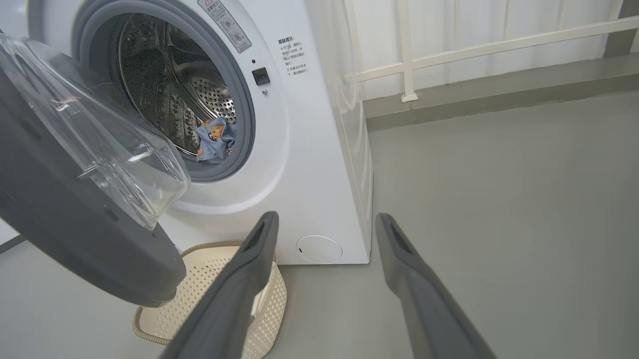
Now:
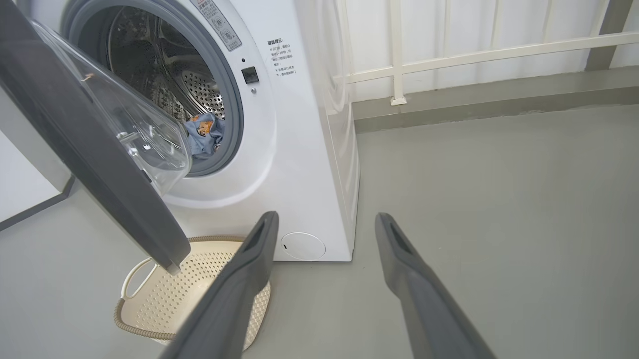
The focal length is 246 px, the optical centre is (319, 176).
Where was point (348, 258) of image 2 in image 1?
[366, 260]
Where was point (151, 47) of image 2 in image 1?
[160, 55]
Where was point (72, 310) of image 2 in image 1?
[91, 319]
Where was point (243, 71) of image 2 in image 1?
[254, 72]
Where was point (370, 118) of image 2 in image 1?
[381, 116]
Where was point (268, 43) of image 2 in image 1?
[279, 41]
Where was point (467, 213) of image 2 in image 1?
[487, 209]
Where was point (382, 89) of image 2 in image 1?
[392, 85]
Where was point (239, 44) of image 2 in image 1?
[249, 44]
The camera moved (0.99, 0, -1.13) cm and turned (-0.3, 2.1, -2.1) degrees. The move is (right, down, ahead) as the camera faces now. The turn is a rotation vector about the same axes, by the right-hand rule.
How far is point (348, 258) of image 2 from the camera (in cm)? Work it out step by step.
Match in image 1: (366, 260)
Lens distortion: small
Without the rotation = (366, 260) rotated by (0.3, -2.1, 2.1) degrees = (354, 260)
Shift in x = 354 - 348 = 6 px, too small to triangulate
Depth by eye ≈ 57.7 cm
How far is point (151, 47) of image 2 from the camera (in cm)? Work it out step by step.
Match in image 1: (160, 55)
Lens distortion: small
Without the rotation = (160, 55) rotated by (0.3, -2.1, 2.1) degrees = (151, 44)
Shift in y = 44 - 47 = -3 px, too small to triangulate
Depth by eye ≈ 63.4 cm
